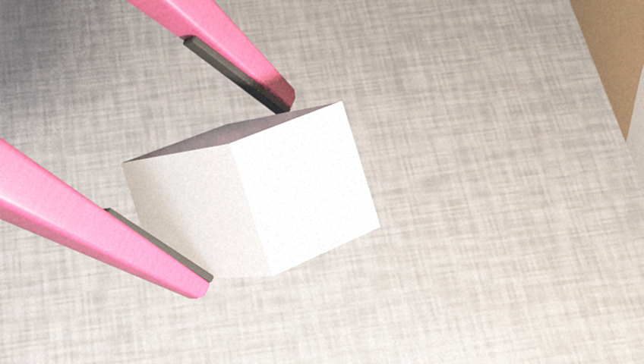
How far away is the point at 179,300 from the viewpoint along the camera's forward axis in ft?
2.155

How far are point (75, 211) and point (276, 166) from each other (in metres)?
0.054

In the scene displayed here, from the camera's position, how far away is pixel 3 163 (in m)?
0.358

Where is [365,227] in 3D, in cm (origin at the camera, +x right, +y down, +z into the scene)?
(1.2, 1.3, 40.1)

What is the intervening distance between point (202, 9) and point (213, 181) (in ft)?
0.162

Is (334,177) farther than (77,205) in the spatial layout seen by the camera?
Yes

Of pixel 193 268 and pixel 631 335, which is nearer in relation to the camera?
pixel 193 268

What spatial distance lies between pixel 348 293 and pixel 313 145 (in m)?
0.275

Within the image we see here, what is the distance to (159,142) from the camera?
0.714 m

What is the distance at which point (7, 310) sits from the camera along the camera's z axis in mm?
652

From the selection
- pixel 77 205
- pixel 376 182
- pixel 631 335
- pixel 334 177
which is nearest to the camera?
pixel 77 205

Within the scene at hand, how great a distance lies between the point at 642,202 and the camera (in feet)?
2.279

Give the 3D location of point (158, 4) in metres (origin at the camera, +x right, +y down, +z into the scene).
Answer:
(-0.045, -0.049, 0.395)

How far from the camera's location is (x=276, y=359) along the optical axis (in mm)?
638

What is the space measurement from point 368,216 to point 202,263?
48 millimetres

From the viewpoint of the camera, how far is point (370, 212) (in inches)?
15.85

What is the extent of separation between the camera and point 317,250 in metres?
0.390
